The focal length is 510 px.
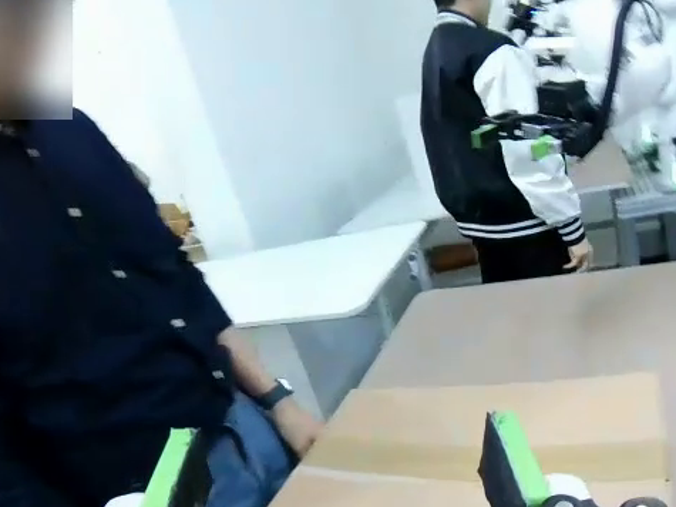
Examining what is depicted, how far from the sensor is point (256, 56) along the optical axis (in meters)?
2.183

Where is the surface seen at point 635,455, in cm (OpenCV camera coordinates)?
(24.2, 15.6, 34.4)

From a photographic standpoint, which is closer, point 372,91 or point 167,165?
point 167,165

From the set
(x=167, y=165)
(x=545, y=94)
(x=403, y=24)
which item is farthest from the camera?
(x=403, y=24)

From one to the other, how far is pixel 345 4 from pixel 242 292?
2.159m

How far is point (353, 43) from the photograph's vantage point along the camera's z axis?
9.416 ft

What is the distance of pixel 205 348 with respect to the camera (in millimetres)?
569

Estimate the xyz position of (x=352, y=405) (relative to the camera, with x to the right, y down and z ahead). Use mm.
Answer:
(16, 164, 542)

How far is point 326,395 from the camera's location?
215.3cm

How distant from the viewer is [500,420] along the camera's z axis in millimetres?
123

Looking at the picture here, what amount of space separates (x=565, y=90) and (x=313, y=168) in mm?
1916

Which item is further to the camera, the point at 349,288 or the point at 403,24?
the point at 403,24

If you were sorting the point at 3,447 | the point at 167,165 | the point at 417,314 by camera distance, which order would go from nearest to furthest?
1. the point at 3,447
2. the point at 417,314
3. the point at 167,165

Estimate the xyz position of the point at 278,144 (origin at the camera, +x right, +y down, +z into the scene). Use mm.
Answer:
(-265, -492, 2267)

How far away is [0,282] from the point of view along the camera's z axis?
38.3cm

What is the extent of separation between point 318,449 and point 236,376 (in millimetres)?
184

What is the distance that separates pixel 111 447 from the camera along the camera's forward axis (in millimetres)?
444

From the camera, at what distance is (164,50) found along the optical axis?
1.857 meters

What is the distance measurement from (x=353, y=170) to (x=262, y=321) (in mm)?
1728

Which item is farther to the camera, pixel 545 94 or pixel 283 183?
pixel 283 183

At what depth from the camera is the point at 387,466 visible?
0.429 metres

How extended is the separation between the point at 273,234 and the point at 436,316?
1374 mm

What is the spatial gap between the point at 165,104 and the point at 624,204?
174.9cm
